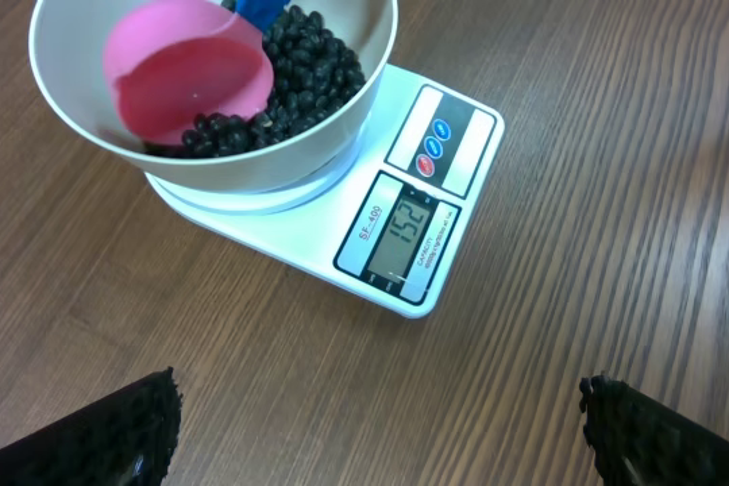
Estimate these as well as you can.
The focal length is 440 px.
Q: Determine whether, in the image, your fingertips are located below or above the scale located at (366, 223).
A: Below.
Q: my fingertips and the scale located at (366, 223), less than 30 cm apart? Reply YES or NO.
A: YES.
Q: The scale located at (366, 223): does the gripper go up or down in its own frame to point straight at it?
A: down
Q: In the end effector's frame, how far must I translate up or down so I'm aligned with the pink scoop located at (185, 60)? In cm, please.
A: up by 6.0
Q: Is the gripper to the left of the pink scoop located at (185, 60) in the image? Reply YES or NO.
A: NO.
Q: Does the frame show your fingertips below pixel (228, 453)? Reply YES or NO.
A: NO.
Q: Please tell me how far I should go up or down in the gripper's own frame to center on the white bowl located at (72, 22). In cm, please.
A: up by 7.6
